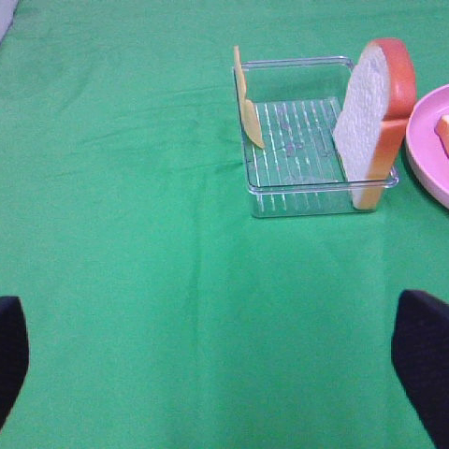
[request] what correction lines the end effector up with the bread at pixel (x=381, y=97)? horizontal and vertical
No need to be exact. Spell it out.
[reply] right five inches; up one inch
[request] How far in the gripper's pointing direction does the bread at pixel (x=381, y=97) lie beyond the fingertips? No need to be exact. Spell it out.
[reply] eleven inches
